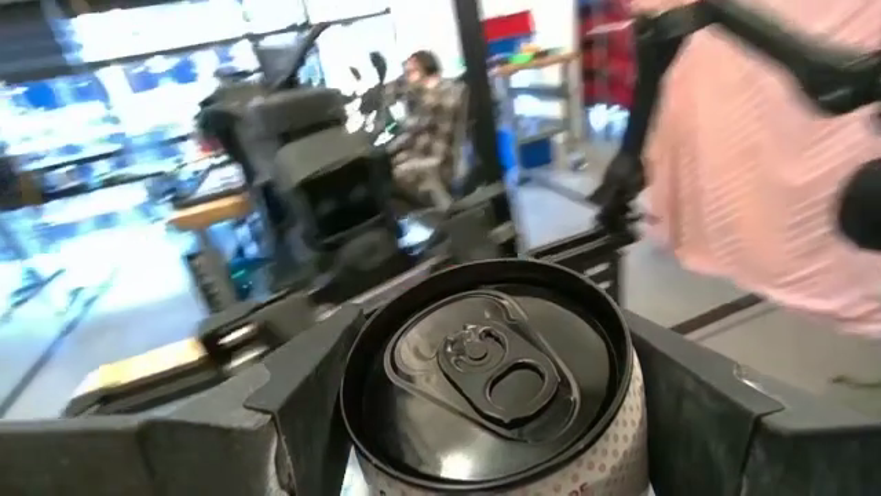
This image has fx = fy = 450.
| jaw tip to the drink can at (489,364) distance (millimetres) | 25 |
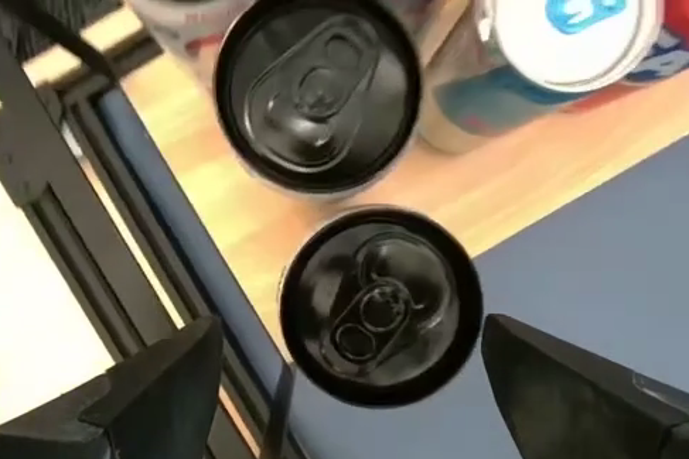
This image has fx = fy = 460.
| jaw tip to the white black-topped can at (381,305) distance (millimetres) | 19 |
